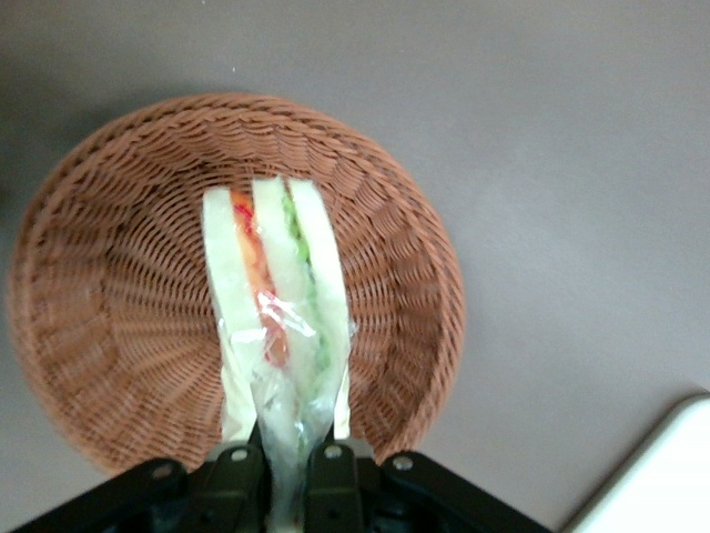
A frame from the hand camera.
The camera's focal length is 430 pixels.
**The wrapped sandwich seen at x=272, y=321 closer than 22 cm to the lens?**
Yes

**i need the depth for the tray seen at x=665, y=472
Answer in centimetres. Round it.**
39 cm

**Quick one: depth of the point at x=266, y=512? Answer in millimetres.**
117 mm

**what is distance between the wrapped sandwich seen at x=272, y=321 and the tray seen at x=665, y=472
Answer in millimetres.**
433 mm

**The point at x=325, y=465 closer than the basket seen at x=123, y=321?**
Yes

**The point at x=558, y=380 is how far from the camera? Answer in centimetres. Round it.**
36 cm

